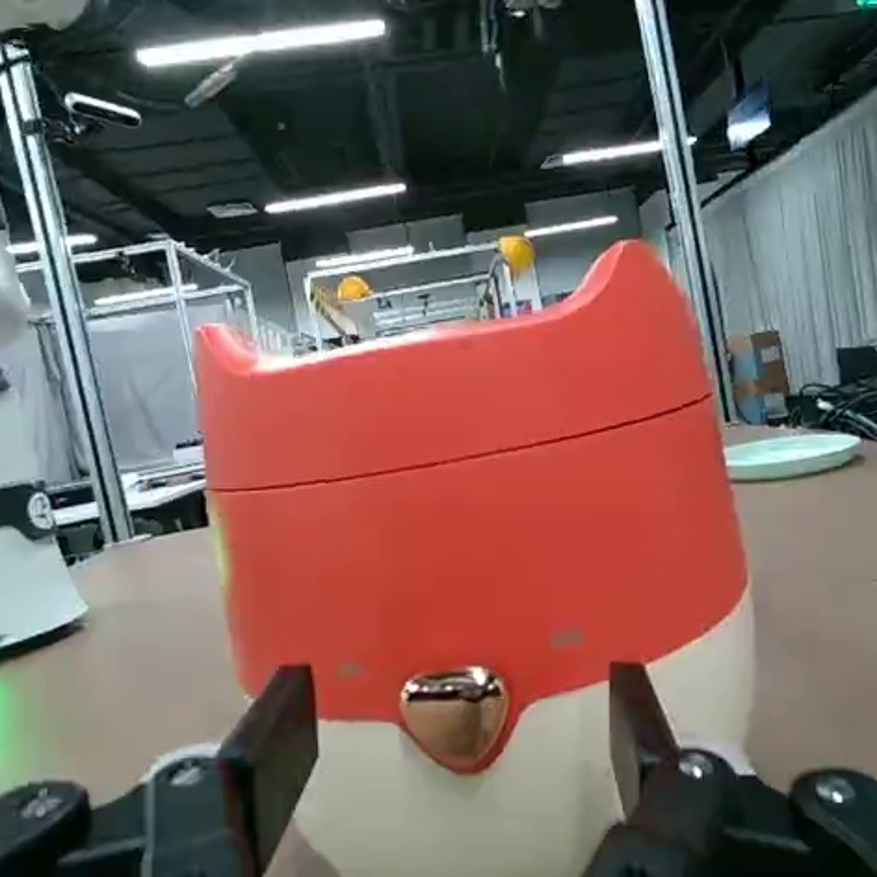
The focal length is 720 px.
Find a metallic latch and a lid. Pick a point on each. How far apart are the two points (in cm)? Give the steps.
Metallic latch: pixel (456, 714), depth ~ 16.9 cm
Lid: pixel (465, 405), depth ~ 17.0 cm
Difference in the image plane ~ 7.3 cm
Depth difference = 17.0 - 16.9 = 0.1 cm
Distance = sqrt(difference in the image plane**2 + depth difference**2) = sqrt(7.3**2 + 0.1**2) = 7.3 cm
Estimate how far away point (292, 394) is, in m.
0.180
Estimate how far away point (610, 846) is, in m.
0.080
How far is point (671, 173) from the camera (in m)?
1.378
